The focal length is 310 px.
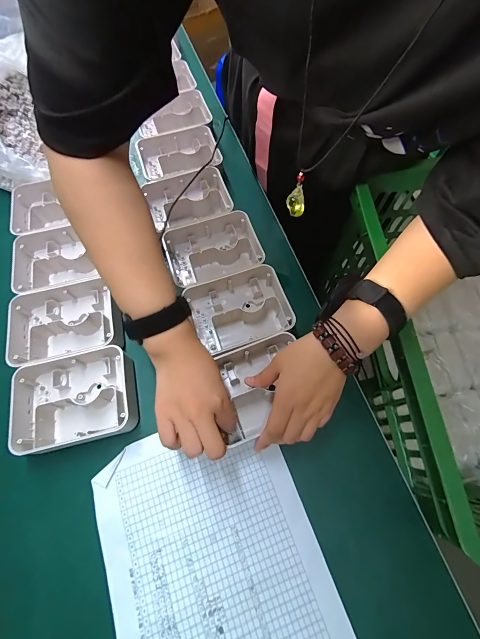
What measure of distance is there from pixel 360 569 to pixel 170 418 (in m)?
0.252

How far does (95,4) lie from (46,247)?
13.43 inches

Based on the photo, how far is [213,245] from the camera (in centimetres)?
47.8

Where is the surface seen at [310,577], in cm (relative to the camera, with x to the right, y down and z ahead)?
(7.1, 26.0, 32.1)

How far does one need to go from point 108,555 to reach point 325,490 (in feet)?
0.789

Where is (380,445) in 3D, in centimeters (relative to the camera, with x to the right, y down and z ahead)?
(17.0, 15.1, 38.0)

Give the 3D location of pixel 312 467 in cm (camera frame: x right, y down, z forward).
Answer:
(8.4, 17.2, 36.6)

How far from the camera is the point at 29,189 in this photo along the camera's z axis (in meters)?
0.468

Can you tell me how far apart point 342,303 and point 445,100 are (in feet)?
0.600

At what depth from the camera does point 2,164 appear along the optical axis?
0.456m

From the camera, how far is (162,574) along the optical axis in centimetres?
32.2

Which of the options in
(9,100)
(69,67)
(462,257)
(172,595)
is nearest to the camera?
(69,67)

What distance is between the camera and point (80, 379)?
1.282 ft

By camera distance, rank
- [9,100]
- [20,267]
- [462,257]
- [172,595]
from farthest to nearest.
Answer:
[9,100]
[20,267]
[172,595]
[462,257]

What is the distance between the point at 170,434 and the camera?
300 mm

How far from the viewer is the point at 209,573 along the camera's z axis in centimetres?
32.3

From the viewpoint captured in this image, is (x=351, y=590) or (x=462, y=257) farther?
(x=351, y=590)

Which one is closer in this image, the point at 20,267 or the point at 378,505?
the point at 378,505

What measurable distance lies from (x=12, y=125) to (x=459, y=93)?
2.207ft

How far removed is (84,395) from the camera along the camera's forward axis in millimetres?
378

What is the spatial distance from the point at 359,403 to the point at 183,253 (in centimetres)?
31.7

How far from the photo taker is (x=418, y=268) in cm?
29.5

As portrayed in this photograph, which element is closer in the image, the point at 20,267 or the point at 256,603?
the point at 256,603
